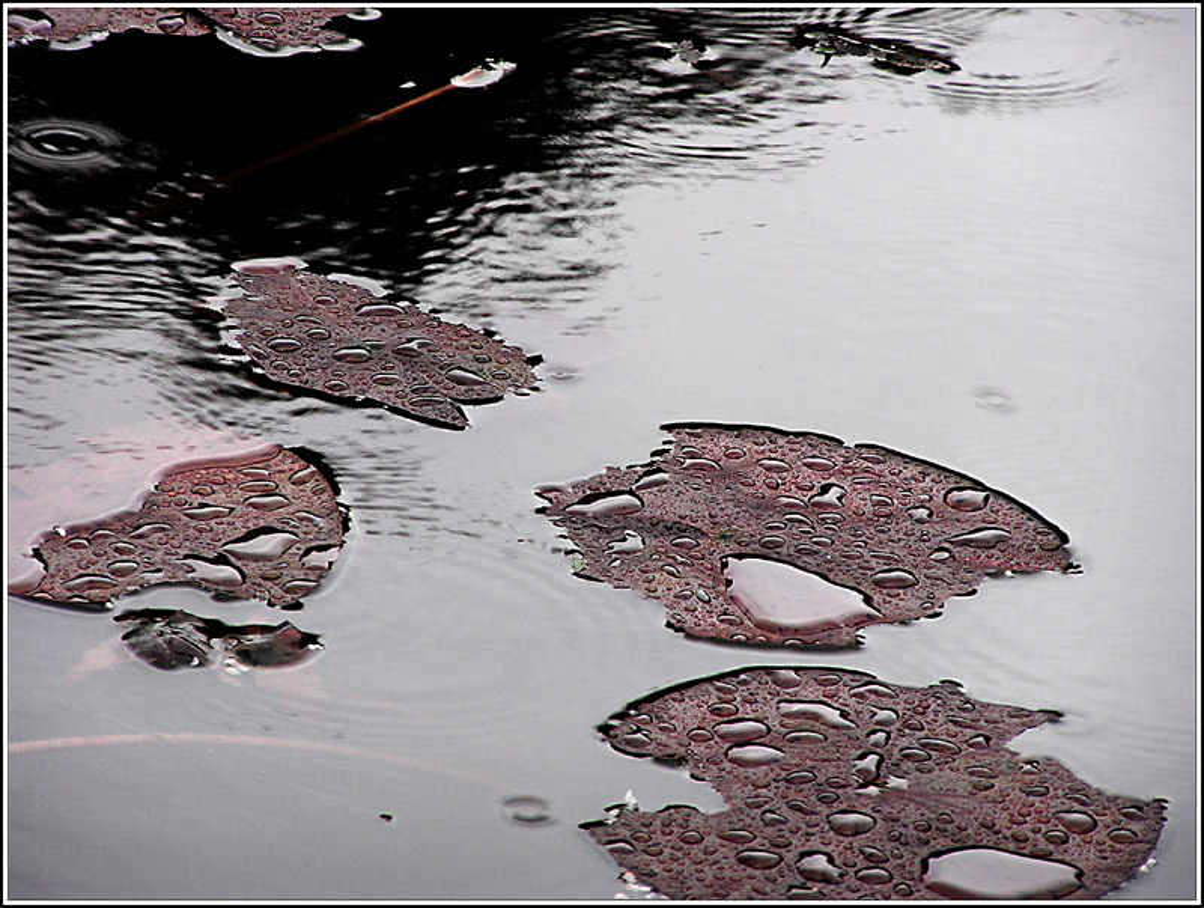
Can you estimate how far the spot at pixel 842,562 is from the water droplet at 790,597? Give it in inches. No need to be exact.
1 in.
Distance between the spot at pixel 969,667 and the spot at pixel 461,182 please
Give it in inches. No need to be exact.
12 in.
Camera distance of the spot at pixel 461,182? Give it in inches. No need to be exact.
29 in.
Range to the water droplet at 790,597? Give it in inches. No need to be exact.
22 in.
